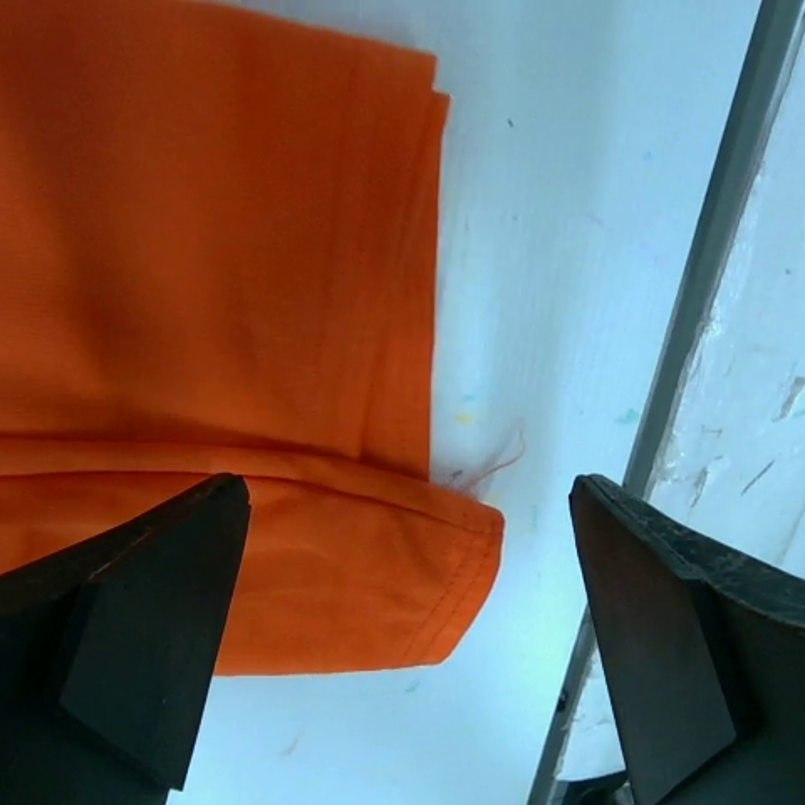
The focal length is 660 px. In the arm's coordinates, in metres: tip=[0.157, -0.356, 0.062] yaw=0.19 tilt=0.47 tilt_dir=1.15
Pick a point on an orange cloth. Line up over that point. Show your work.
Orange cloth: at (166, 205)
Going straight down, the gripper lands at: (368, 391)
Gap right in the image ≈ -0.044 m
Gap up in the image ≈ 0.057 m
Image right, in the arm's axes = (cos(yaw), sin(yaw)) = (cos(0.19), sin(0.19)) = (0.982, 0.189)
Image up, in the arm's axes = (-sin(yaw), cos(yaw)) = (-0.189, 0.982)
Move = gap right * image right + gap up * image up = -0.044 * (0.982, 0.189) + 0.057 * (-0.189, 0.982) = (-0.054, 0.048) m
New position = tip + move = (0.157, -0.356) + (-0.054, 0.048) = (0.103, -0.308) m
Length of the move = sqrt((-0.054)^2 + 0.048^2) = 0.072 m
Lined up already (within 0.02 m)? 0.072 >= 0.02, so no
